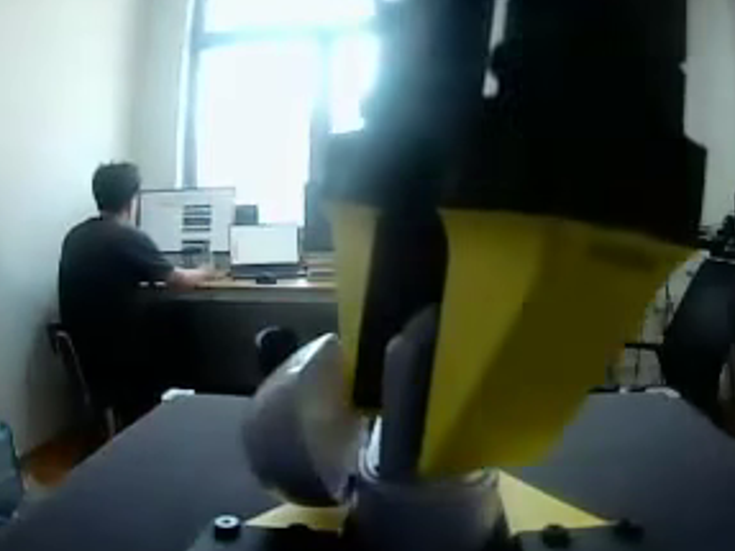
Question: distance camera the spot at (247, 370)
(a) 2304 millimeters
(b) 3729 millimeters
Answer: a

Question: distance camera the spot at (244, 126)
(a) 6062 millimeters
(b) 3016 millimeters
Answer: b

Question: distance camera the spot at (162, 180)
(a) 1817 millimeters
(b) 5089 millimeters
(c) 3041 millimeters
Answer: c

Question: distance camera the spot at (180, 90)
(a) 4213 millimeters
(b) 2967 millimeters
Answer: b

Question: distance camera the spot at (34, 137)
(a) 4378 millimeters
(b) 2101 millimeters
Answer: b

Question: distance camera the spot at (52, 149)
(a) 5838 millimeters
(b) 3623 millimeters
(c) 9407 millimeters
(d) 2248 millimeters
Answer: d

